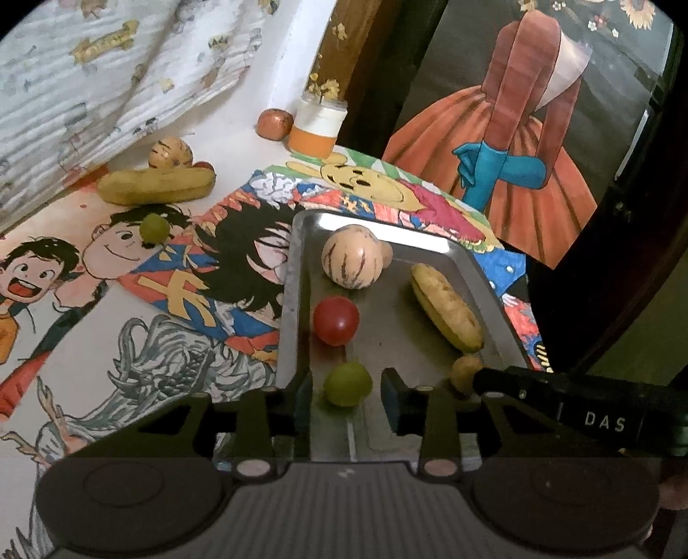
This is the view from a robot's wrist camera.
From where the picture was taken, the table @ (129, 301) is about 17 centimeters away.
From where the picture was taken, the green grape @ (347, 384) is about 16 centimeters away.
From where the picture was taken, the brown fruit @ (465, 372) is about 19 centimeters away.
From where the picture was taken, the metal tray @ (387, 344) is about 22 centimeters away.
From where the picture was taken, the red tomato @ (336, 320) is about 20 centimeters away.
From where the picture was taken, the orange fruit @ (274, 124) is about 48 centimeters away.
